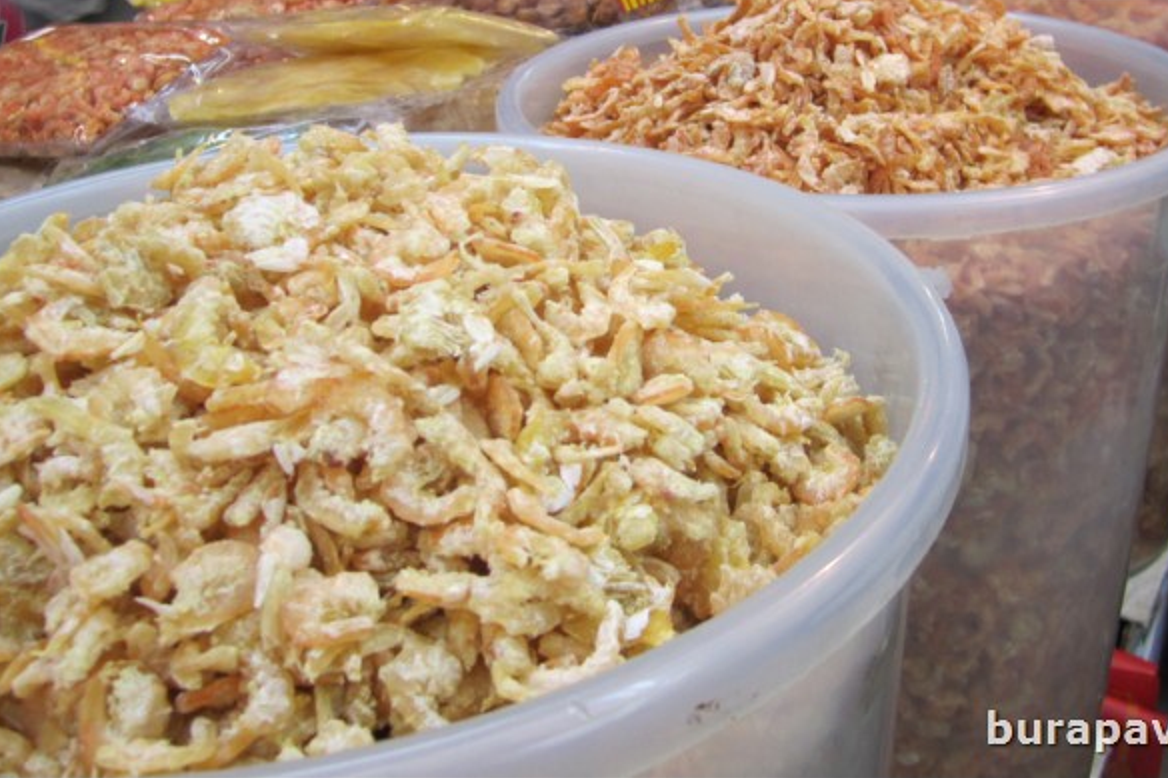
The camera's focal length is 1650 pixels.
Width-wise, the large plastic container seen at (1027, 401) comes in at 37.7 cm.
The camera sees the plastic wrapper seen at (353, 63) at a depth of 101.3 cm.
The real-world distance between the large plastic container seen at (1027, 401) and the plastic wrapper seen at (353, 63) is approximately 45.4 cm.
